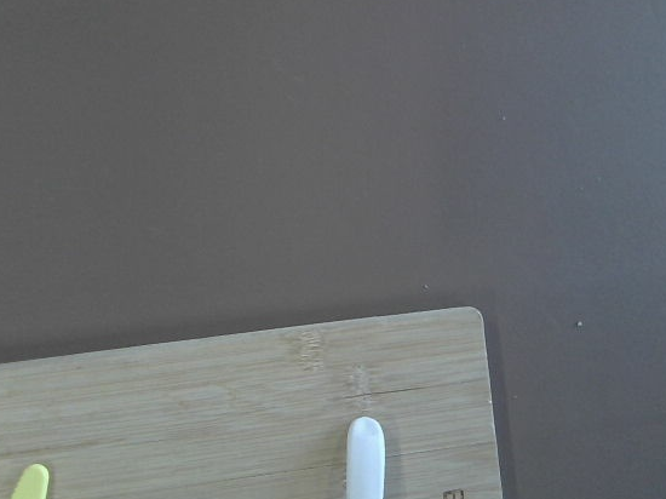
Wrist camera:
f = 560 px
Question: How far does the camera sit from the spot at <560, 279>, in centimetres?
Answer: about 29.1 centimetres

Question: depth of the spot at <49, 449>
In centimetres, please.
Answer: about 25.5 centimetres

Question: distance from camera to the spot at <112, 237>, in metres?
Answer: about 0.273 metres

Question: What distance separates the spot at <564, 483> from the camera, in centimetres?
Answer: about 29.1 centimetres

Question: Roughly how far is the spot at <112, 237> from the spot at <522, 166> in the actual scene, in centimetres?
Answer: about 20.8 centimetres

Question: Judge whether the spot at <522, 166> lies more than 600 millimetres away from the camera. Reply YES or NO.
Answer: NO

